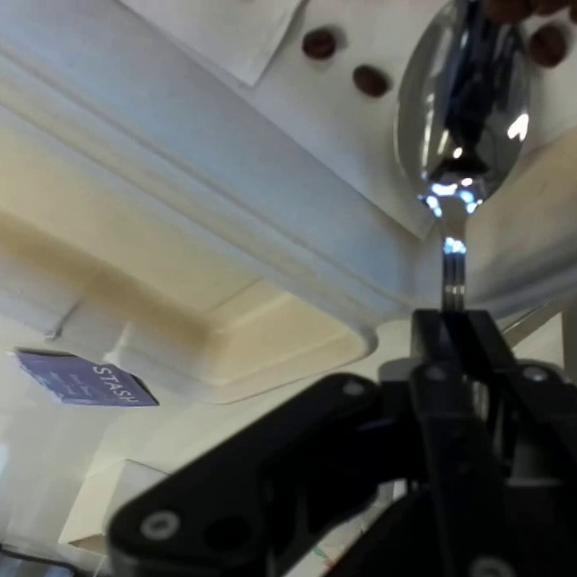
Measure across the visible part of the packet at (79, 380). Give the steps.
True size ~ 9.1 cm
Endpoints: (21, 368), (155, 398)
Apparent size = sqrt((155 - 21)**2 + (398 - 368)**2) = 137 px
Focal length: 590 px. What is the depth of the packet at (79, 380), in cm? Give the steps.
Depth = focal length * true size / apparent size = 590 * 9.1 / 137 = 39.2 cm
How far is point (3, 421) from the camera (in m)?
0.502
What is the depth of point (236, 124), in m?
0.190
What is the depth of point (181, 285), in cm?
28.6
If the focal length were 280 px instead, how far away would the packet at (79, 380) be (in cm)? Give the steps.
Depth = focal length * true size / apparent size = 280 * 9.1 / 137 = 18.6 cm
